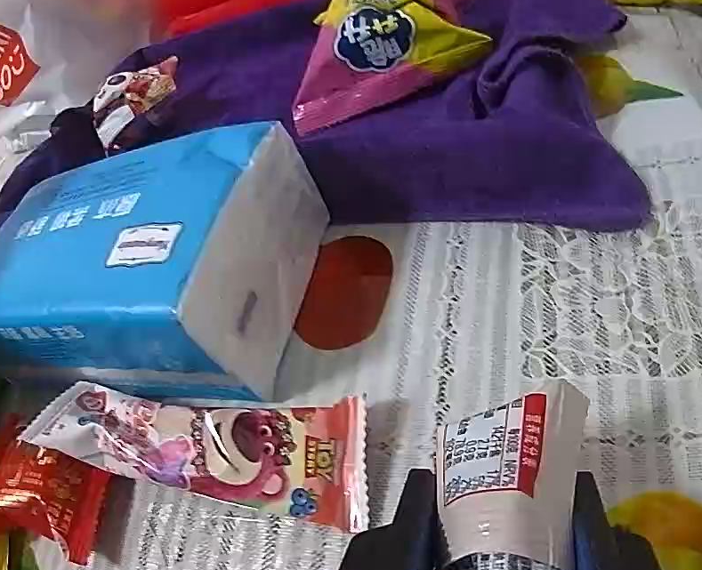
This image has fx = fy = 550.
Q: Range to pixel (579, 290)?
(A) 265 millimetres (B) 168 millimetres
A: B
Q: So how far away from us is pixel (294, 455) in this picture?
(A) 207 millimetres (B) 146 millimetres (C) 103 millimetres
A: B
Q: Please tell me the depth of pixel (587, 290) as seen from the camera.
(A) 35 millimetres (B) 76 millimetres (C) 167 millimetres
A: C
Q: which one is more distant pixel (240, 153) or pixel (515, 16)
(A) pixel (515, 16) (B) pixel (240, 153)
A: A
